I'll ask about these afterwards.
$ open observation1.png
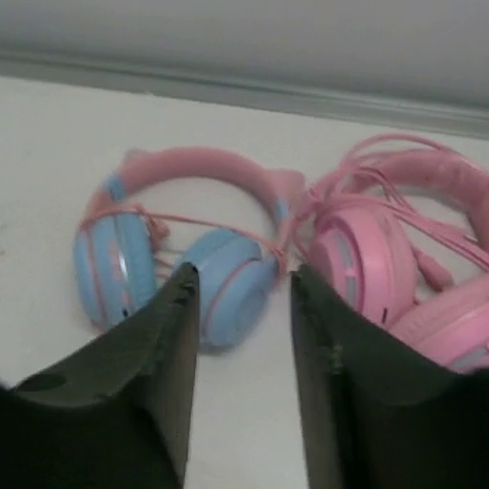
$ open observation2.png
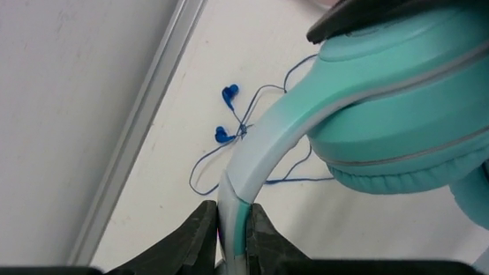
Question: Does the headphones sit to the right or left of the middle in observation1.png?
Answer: left

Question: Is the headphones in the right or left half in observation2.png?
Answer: right

